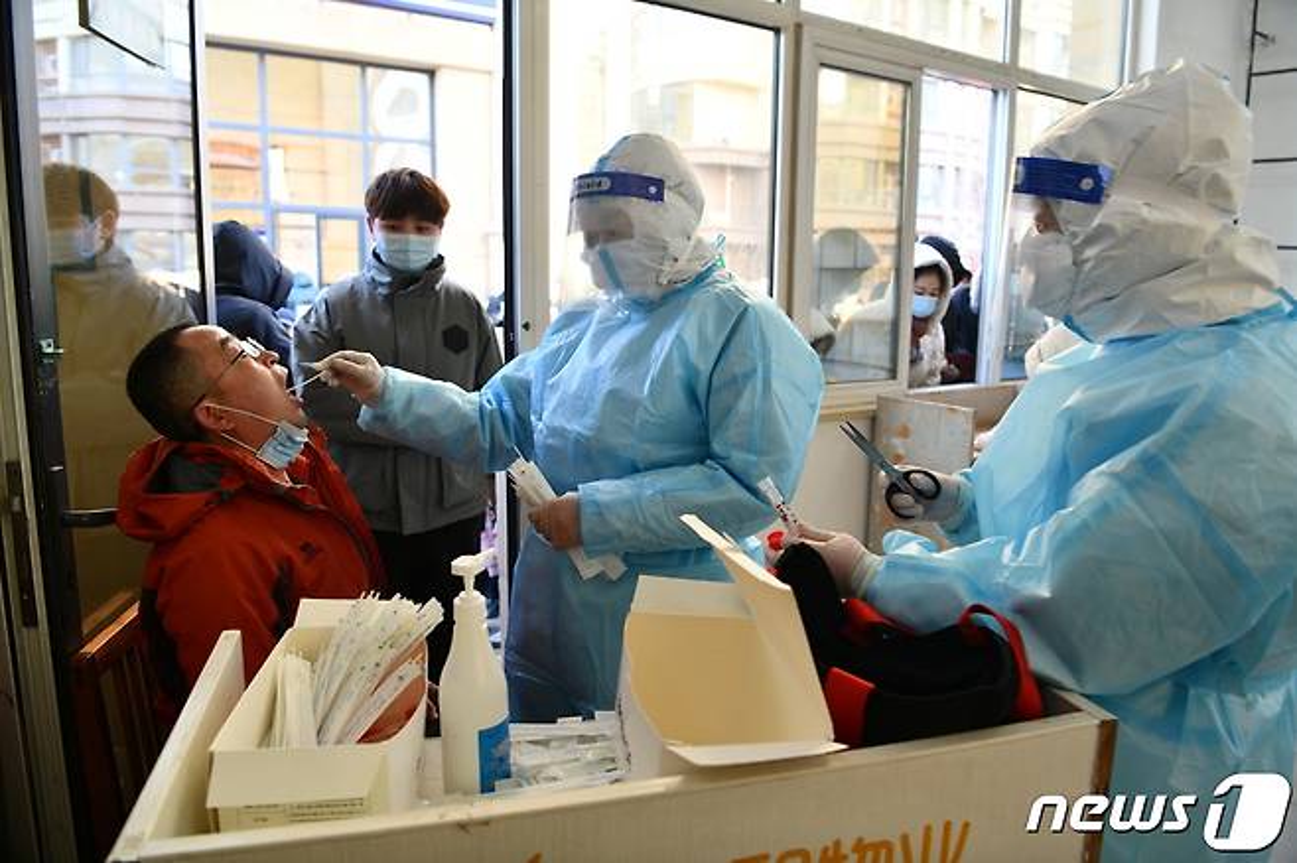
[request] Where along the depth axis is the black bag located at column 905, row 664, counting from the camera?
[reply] 1.17 m
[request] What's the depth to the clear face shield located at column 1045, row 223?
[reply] 1.52 m
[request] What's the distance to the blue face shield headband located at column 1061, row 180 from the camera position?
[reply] 1.46 m
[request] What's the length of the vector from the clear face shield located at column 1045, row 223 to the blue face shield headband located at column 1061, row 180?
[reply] 0.07 m
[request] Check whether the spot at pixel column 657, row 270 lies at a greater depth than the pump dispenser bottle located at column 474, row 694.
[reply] yes
